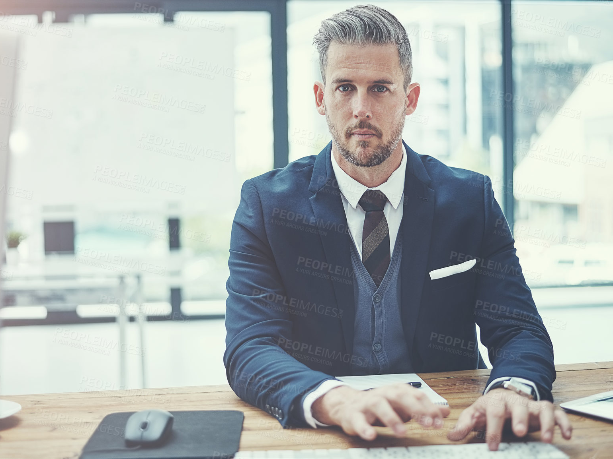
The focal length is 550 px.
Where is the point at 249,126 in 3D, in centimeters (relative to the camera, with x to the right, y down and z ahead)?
(-41, -75, 398)

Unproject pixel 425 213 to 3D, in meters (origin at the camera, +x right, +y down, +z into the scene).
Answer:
(0.28, -0.04, 1.26)

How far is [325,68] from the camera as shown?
1.32 meters

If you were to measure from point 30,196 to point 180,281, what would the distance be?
1185 millimetres

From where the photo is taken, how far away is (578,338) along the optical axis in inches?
147

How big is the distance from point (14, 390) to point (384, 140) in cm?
261

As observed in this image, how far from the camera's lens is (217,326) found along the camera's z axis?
164 inches

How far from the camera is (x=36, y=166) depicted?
3617 mm

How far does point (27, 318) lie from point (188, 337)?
1.23m

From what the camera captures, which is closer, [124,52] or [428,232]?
[428,232]

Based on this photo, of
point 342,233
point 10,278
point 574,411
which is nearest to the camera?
point 574,411

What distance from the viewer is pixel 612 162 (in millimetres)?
4392

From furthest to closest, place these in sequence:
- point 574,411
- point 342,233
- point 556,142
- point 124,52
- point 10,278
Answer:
1. point 556,142
2. point 124,52
3. point 10,278
4. point 342,233
5. point 574,411

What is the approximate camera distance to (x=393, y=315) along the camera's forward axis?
48.2 inches

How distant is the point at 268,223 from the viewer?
1.25m

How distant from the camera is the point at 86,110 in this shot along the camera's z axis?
3.62 meters

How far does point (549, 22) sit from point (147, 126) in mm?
3122

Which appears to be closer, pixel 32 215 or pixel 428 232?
pixel 428 232

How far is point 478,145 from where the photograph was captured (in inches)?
166

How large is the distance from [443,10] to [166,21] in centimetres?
204

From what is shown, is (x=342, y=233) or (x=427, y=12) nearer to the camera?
(x=342, y=233)

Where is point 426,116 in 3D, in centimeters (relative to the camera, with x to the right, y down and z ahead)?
(93, -87, 418)

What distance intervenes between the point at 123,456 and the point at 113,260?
10.8 ft
